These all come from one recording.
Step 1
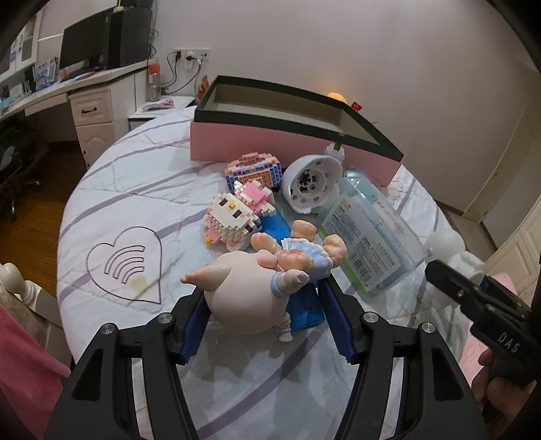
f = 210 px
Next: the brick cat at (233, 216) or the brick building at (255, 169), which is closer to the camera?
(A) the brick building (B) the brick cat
B
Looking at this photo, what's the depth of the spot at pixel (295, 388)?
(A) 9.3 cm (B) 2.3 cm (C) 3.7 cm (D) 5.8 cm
A
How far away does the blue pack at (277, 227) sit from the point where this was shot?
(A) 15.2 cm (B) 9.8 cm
A
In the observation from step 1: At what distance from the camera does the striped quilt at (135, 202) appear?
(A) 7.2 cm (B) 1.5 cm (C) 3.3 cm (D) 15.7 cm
D
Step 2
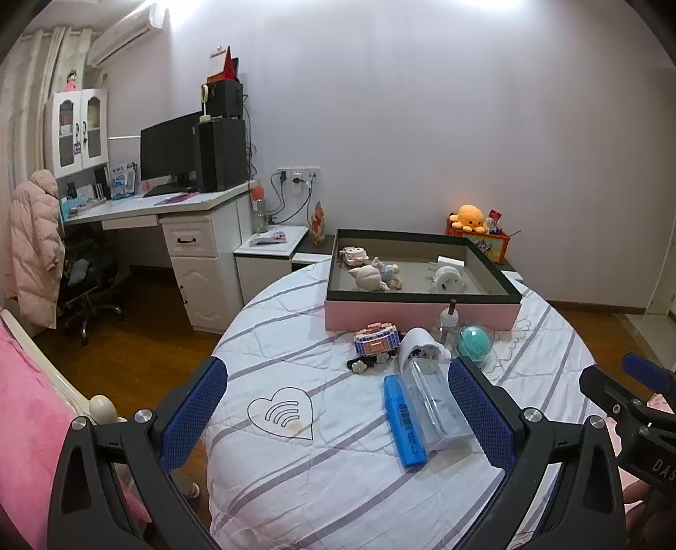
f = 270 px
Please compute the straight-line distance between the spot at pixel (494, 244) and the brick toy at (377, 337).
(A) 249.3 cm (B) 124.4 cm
B
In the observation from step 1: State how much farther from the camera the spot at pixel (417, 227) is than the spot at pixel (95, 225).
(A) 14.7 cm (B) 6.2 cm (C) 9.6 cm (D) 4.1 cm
C
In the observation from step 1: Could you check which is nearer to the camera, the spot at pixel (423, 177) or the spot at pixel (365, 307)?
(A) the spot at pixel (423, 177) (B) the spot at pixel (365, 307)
B
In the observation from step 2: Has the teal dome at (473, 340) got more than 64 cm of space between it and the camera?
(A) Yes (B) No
B
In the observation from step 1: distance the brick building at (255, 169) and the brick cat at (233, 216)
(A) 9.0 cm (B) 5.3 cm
B
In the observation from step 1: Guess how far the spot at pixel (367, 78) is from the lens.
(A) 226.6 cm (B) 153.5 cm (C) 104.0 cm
C
